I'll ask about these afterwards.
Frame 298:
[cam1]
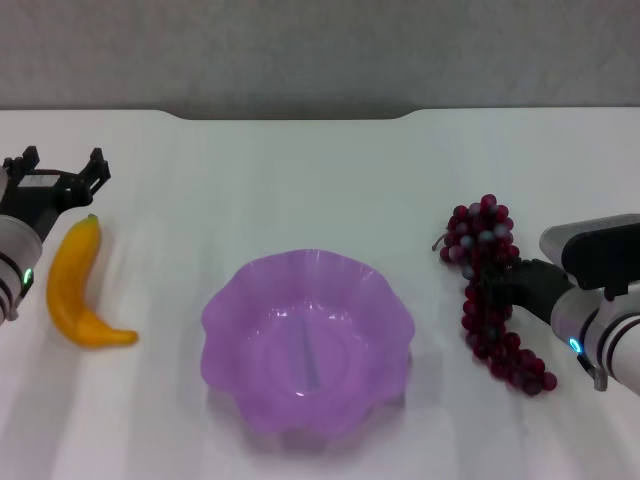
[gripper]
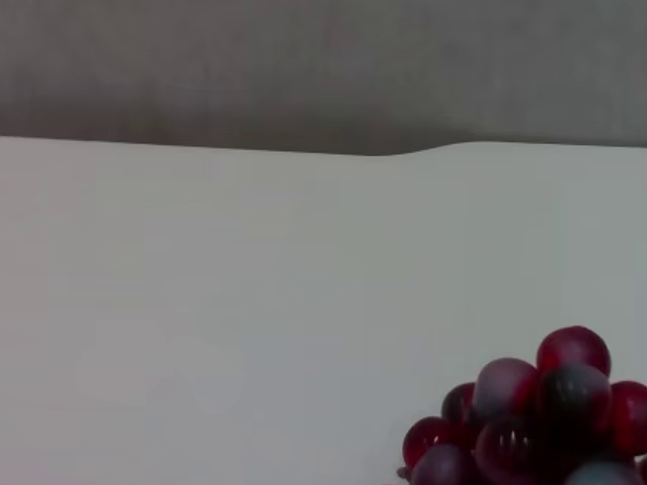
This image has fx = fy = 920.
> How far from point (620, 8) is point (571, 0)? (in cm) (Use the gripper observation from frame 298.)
2.4
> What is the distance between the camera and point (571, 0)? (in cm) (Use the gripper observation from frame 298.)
45.4
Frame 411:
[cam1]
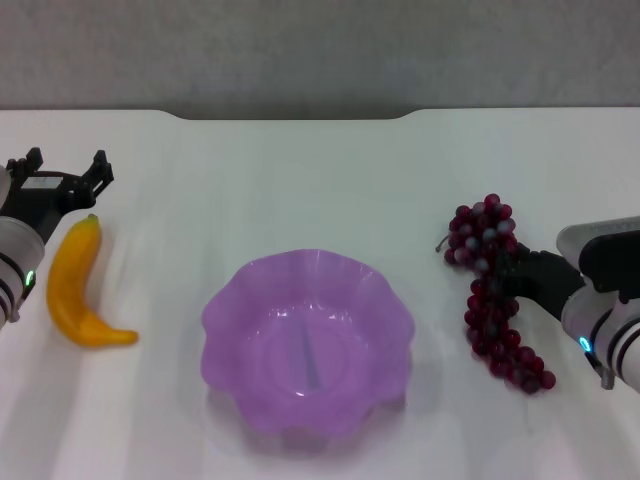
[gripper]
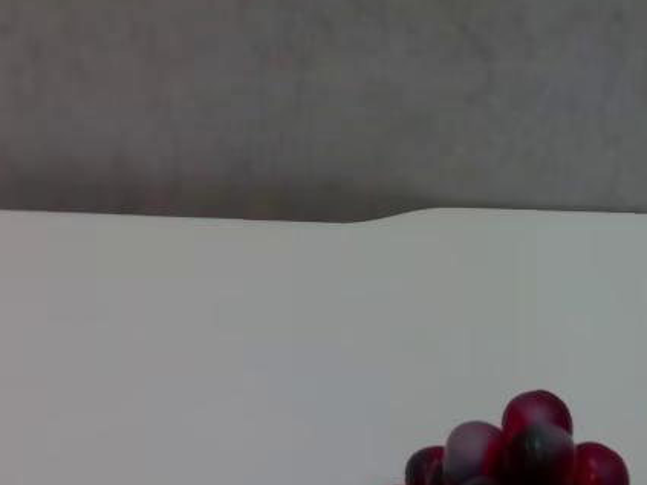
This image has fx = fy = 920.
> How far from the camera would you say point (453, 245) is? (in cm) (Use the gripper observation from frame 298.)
41.4
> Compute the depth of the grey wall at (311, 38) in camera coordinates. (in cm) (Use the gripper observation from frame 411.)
48.0
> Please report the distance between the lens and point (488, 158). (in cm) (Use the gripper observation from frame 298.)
48.5
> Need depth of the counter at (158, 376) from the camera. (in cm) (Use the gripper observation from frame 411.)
37.7
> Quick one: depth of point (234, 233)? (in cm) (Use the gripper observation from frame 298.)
43.0
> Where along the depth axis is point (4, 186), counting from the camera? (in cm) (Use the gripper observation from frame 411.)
55.4
